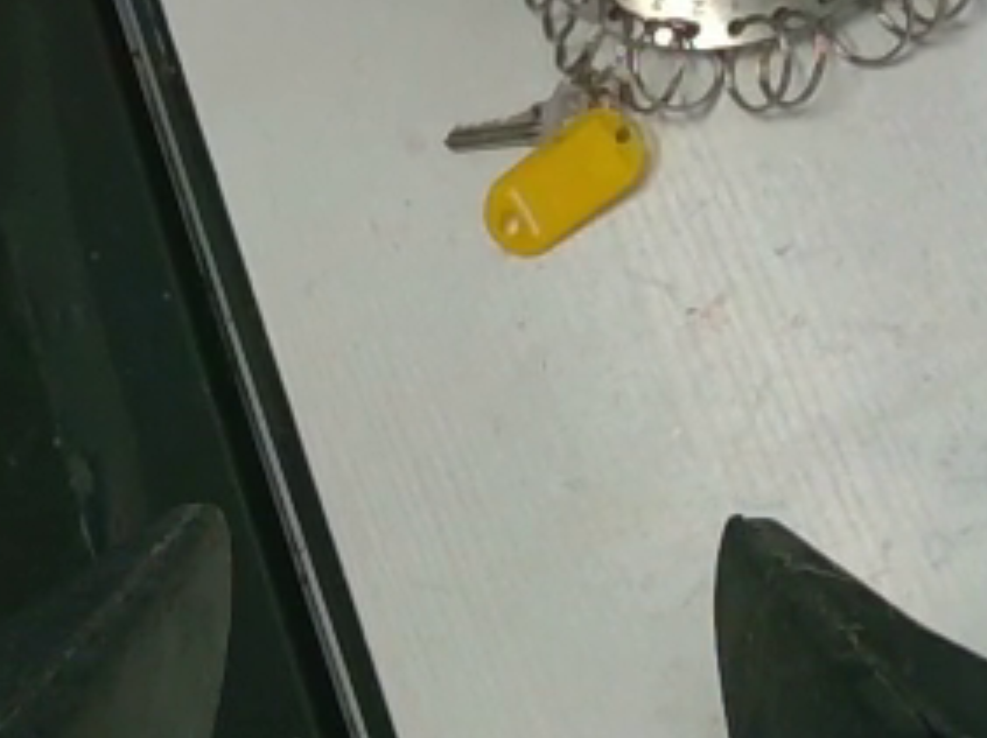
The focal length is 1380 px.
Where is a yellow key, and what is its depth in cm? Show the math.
Location: (593, 162)
Opposite edges: (494, 240), (638, 128)
Apparent size = √((638 − 494)² + (240 − 128)²) = 182 px
Actual size ≈ 4.8 cm
Depth = focal length × actual size ÷ apparent size = 1380 × 4.8 ÷ 182 = 36.4 cm
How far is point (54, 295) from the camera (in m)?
0.448
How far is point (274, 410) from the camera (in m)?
0.400
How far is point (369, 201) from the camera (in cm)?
38.8
